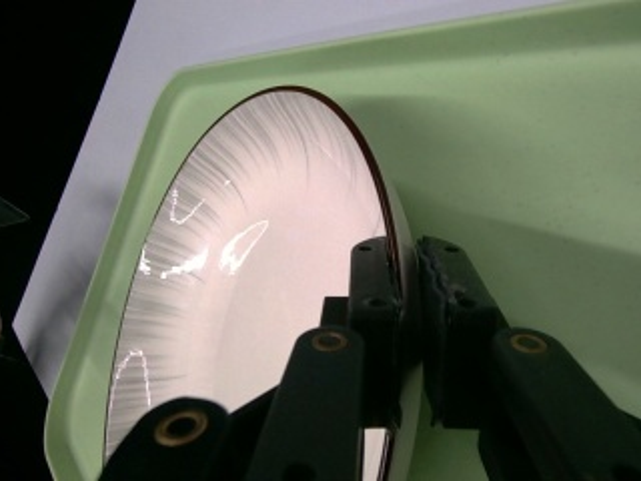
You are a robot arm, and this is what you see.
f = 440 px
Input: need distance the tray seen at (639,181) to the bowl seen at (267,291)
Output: My estimate is 145 millimeters.
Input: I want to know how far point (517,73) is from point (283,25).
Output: ~153 millimeters
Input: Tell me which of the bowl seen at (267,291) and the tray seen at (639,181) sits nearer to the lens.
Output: I'd say the tray.
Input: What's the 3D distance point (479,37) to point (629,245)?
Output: It's about 78 millimeters.
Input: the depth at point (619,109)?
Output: The depth is 103 millimeters.
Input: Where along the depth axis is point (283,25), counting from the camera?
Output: 239 millimeters or so.
